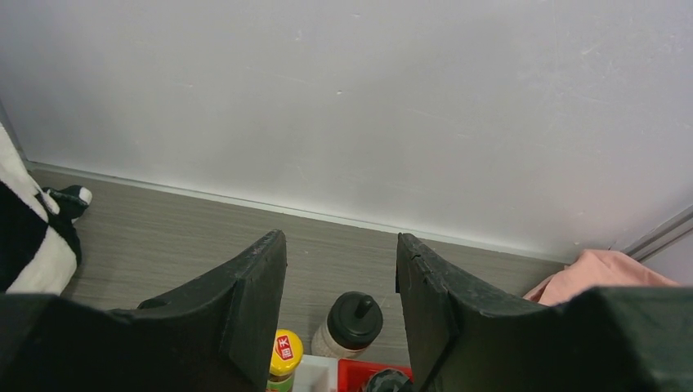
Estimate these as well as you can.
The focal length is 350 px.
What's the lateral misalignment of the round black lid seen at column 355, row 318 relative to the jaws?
1.2 cm to the right
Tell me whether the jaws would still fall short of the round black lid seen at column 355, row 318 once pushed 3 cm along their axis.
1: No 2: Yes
2
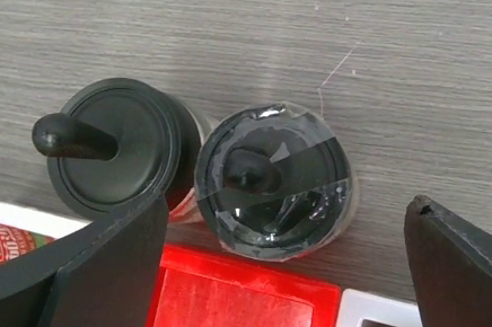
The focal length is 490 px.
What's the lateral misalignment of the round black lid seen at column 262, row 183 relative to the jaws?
0.6 cm to the left
